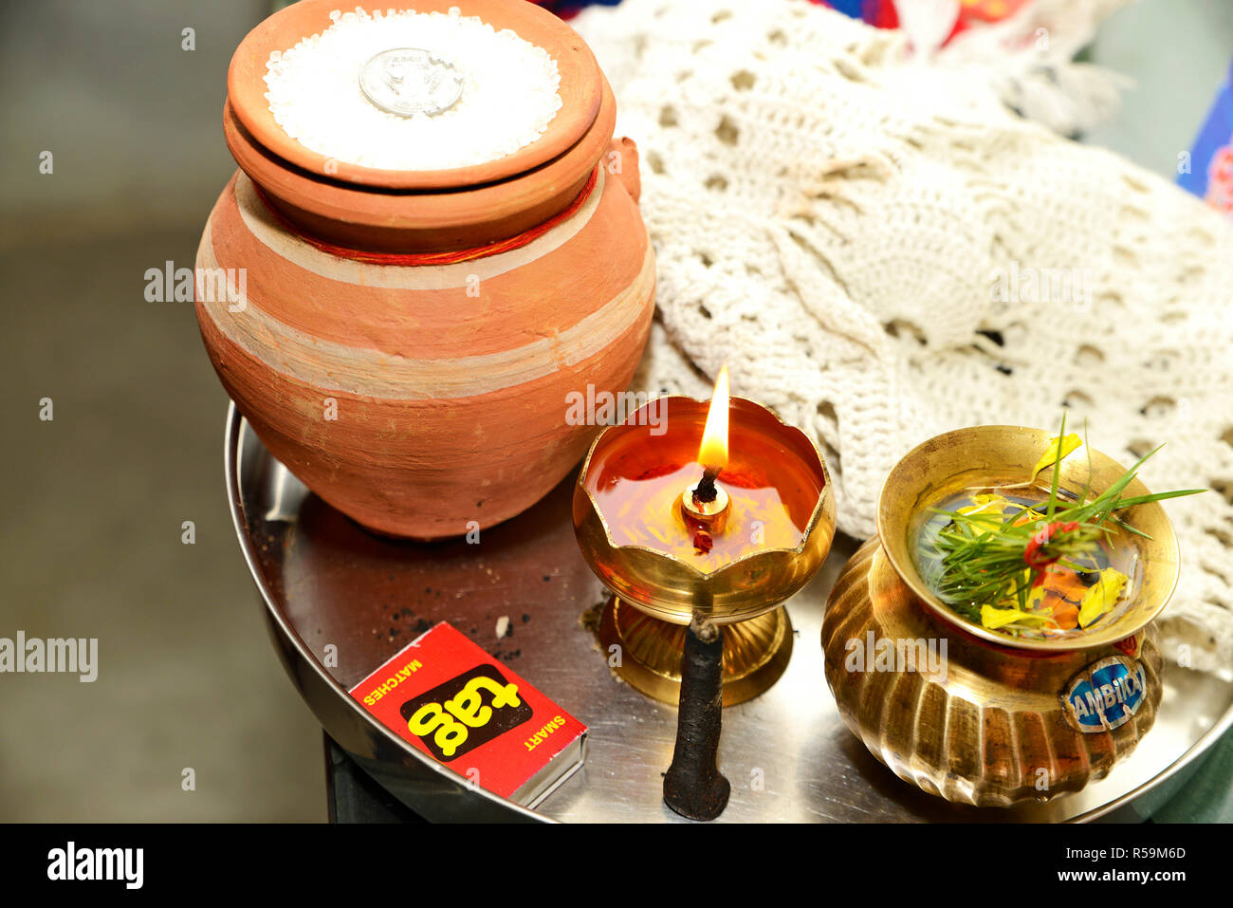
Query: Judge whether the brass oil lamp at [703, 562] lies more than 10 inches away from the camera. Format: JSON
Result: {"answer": true}
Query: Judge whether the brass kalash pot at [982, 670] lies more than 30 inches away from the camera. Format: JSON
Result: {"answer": false}
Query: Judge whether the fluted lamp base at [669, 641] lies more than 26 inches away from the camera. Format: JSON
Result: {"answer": false}
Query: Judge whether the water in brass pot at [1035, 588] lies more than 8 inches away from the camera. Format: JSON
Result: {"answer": true}
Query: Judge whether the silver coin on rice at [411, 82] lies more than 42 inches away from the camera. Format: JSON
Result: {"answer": false}
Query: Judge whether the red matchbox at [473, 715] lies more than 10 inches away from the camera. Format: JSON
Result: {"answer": true}
